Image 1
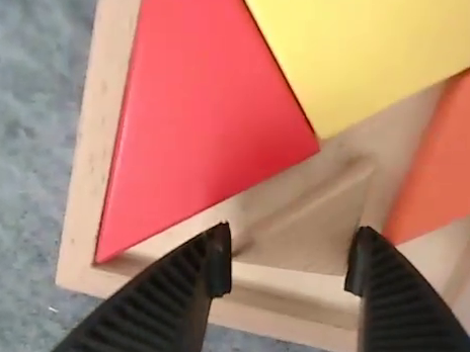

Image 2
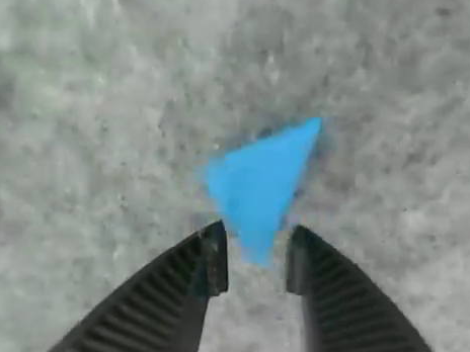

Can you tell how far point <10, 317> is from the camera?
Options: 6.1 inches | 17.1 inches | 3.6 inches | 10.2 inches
6.1 inches

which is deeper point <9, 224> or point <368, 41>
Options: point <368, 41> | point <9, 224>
point <9, 224>

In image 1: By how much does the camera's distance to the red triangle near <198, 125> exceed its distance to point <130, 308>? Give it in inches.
0.8 inches.

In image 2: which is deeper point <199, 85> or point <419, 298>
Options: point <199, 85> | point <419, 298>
point <419, 298>

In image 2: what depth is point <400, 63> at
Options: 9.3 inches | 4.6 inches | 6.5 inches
4.6 inches

